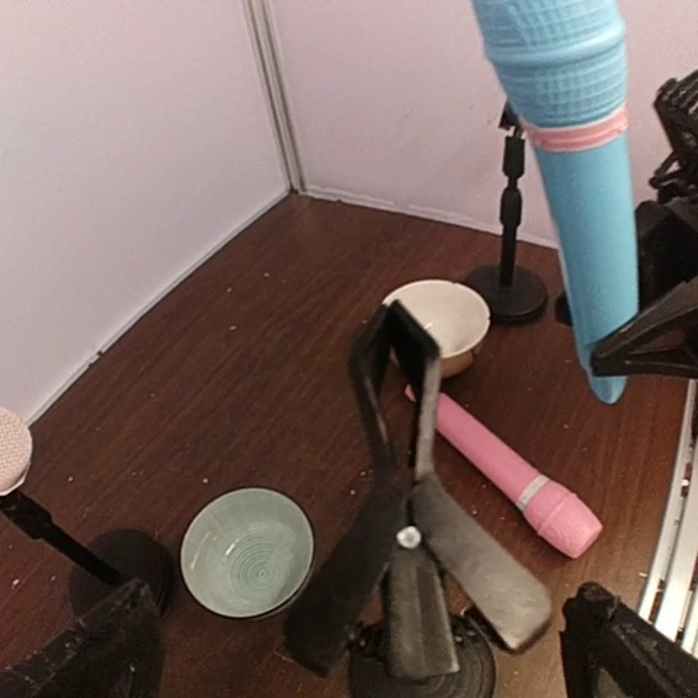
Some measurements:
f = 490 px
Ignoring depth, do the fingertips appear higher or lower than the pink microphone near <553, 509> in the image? lower
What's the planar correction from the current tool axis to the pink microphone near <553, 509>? 153 millimeters to the right / 166 millimeters down
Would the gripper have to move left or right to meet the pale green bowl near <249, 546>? left
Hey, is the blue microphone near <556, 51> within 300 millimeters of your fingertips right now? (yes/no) yes
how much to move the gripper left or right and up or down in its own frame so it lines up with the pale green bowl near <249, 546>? 95 millimeters to the left / 216 millimeters down
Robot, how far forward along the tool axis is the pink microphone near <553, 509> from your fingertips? approx. 217 millimeters
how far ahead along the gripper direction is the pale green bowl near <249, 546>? approx. 229 millimeters
